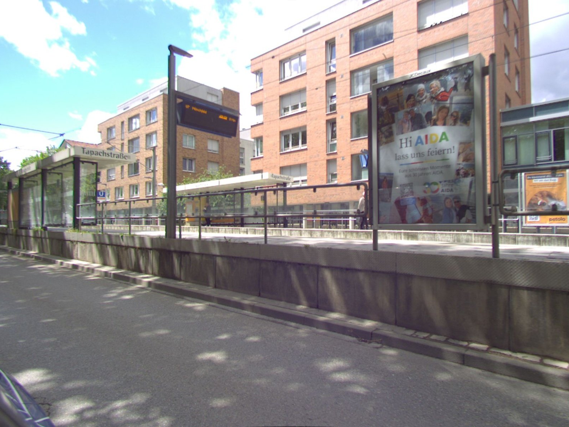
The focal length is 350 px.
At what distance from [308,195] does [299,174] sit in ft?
6.45

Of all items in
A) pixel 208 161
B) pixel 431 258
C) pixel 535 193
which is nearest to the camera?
pixel 535 193

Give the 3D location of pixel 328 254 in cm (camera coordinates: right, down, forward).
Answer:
(61, 56, 491)

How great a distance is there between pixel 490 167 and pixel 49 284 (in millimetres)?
9036

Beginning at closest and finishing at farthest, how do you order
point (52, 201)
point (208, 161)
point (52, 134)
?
point (52, 201)
point (52, 134)
point (208, 161)

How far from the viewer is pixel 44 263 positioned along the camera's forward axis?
12.2 meters

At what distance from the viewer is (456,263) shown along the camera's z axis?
3775 millimetres

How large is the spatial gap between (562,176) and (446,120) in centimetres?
126

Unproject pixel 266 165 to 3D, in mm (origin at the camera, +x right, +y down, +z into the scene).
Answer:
(-1473, -3824, 28928)

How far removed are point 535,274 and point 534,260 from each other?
35 centimetres

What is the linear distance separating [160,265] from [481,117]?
670 cm

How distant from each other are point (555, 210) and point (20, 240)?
772 inches

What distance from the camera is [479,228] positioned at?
371 cm

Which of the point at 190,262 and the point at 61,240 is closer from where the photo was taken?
the point at 190,262

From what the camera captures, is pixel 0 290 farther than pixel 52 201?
No

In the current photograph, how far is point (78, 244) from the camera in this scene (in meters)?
11.4

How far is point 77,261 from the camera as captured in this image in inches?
448

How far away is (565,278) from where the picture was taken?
313 cm

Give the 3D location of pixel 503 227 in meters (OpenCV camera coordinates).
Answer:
(2.30, 0.15, 3.65)

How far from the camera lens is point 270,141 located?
1131 inches

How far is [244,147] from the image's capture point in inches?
1987

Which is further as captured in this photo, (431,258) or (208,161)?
(208,161)

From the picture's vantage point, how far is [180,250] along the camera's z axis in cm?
742
